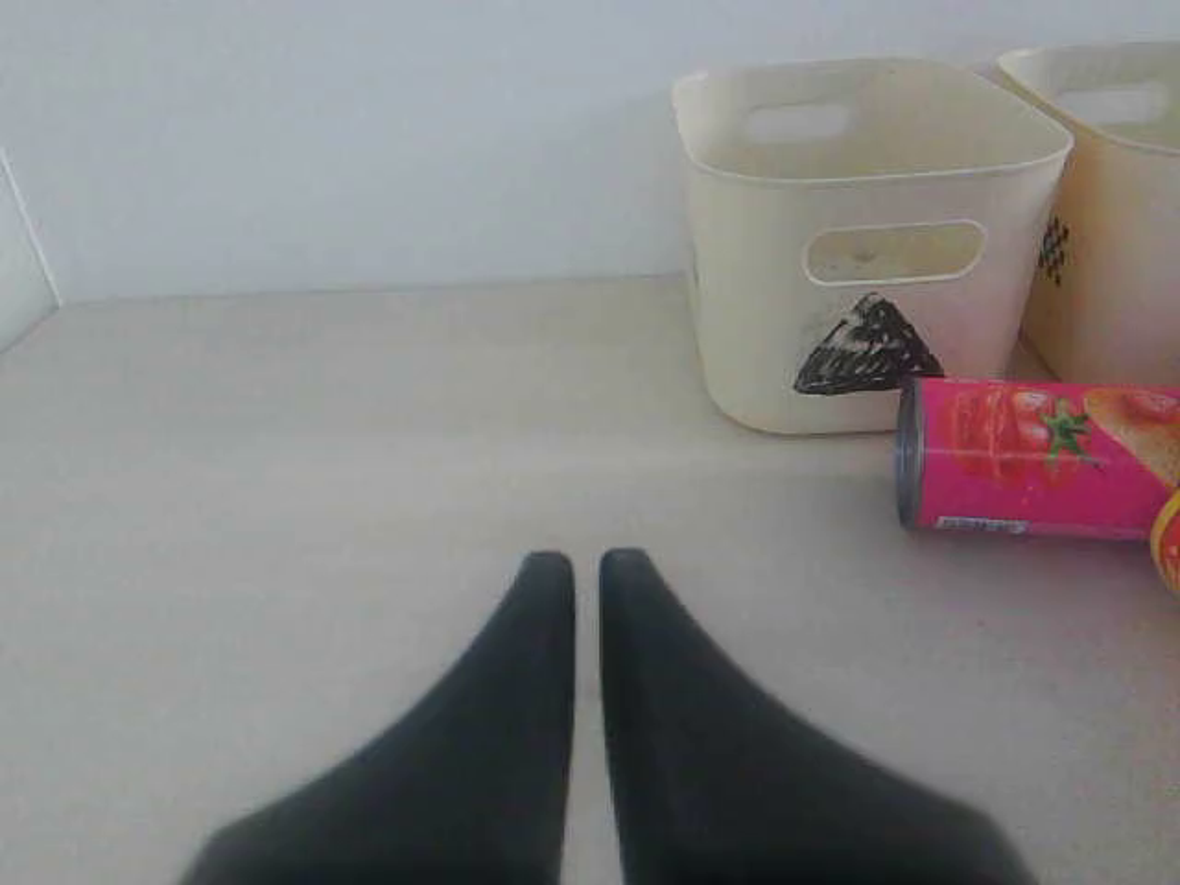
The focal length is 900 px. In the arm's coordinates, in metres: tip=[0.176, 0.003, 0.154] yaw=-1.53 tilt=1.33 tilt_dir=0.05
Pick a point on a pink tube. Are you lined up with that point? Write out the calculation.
Pink tube: pixel (1033, 458)
Spot straight below the gripper: below the image
Error right in the image ≈ 0.170 m
Error up in the image ≈ 0.205 m
Image right, in the arm's axes = (cos(yaw), sin(yaw)) = (cos(-1.53), sin(-1.53)) = (0.041, -0.999)
Image up, in the arm's axes = (-sin(yaw), cos(yaw)) = (0.999, 0.041)
Move = error right × image right + error up × image up = 0.170 × (0.041, -0.999) + 0.205 × (0.999, 0.041) = (0.212, -0.161) m
Target = tip + move = (0.176, 0.003) + (0.212, -0.161) = (0.388, -0.158) m
Length of the move = √(0.212² + (-0.161)²) = 0.266 m
Lined up (within 0.02 m)? 0.266 ≥ 0.02, so no
